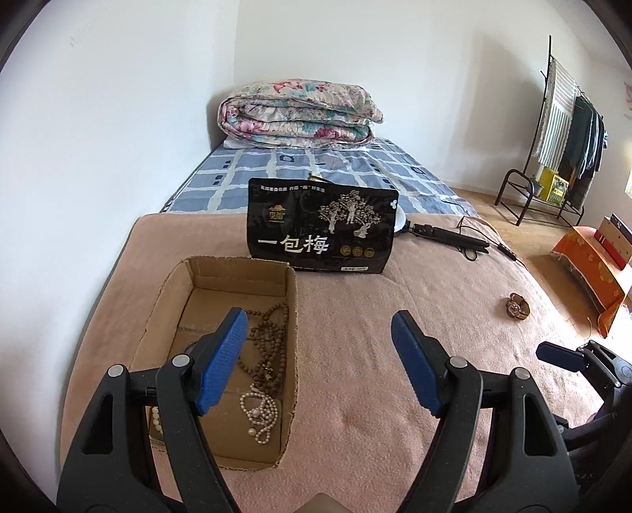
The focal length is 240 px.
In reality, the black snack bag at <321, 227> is 0.146 m wide.
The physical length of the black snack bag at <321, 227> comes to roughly 0.236 m.
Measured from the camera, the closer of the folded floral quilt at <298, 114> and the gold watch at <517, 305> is the gold watch.
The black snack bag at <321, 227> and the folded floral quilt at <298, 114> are 0.798 m apart.
